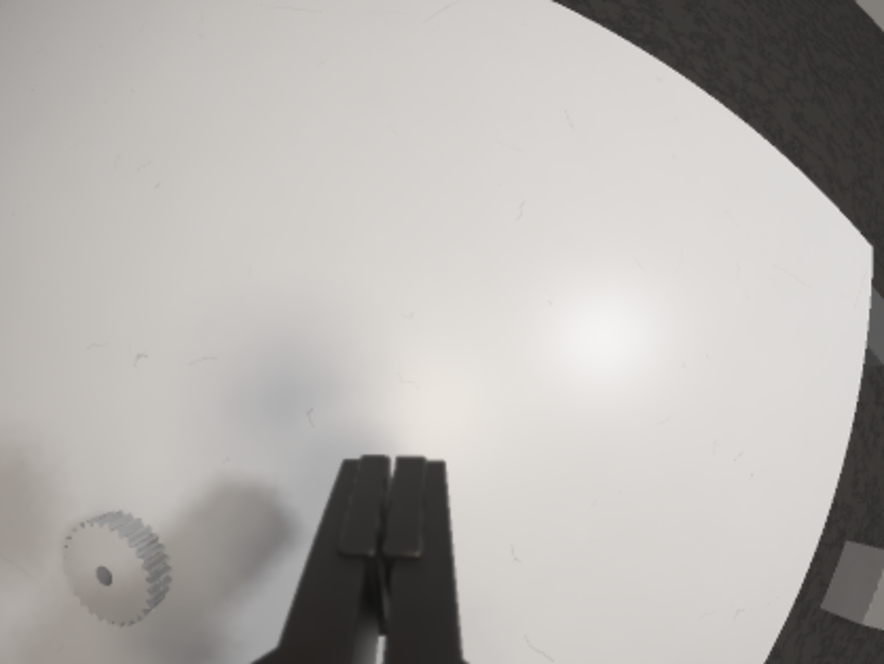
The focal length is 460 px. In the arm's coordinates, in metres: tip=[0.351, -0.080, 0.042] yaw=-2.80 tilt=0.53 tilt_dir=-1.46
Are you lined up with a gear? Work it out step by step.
Gear: pixel (127, 563)
Spot straight below the gripper: (390, 464)
Error right in the image ≈ -0.096 m
Error up in the image ≈ -0.038 m
Image right, in the arm's axes = (cos(yaw), sin(yaw)) = (cos(-2.80), sin(-2.80)) = (-0.942, -0.335)
Image up, in the arm's axes = (-sin(yaw), cos(yaw)) = (0.335, -0.942)
Move = error right × image right + error up × image up = -0.096 × (-0.942, -0.335) + (-0.038) × (0.335, -0.942) = (0.078, 0.068) m
Target = tip + move = (0.351, -0.080) + (0.078, 0.068) = (0.429, -0.012) m
Length of the move = √(0.078² + 0.068²) = 0.103 m
Lined up (within 0.02 m)? 0.103 ≥ 0.02, so no
